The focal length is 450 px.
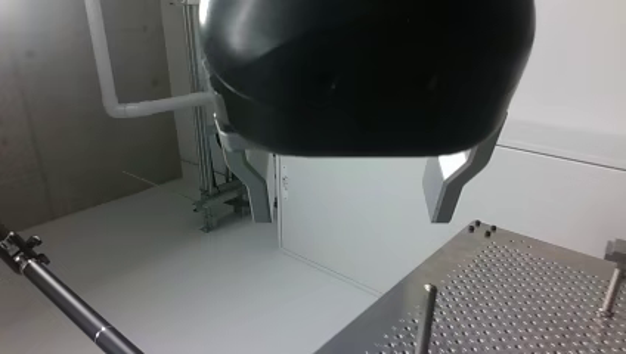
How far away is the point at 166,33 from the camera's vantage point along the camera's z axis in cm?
245.1

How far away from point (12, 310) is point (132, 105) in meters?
0.897

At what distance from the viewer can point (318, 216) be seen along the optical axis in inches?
71.48

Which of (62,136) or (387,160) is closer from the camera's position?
(387,160)

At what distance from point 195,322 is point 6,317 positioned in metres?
0.711

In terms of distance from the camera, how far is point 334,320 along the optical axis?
1.617m

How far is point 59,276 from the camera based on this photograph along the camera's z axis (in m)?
1.863

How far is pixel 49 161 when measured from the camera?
224.8cm

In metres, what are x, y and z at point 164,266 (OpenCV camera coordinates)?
(-0.661, 0.325, 1.937)

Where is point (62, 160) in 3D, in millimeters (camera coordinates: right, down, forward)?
(-1301, -158, 2295)

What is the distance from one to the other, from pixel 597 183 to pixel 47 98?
2289mm

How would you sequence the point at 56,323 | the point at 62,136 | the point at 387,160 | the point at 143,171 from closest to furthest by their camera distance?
the point at 387,160
the point at 56,323
the point at 62,136
the point at 143,171

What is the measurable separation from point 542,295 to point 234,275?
1.412 meters

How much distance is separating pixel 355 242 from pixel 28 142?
64.61 inches

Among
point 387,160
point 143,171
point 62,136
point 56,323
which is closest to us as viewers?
point 387,160

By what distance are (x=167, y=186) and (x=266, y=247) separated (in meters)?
0.986

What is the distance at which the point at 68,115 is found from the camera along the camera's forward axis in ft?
7.403

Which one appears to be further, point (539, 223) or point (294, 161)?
point (294, 161)

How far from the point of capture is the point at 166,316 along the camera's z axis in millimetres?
1636

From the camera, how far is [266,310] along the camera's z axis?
5.468ft

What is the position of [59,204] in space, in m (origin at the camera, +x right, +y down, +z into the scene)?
(-1.345, 0.069, 2.346)

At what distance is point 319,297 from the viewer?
1744 millimetres
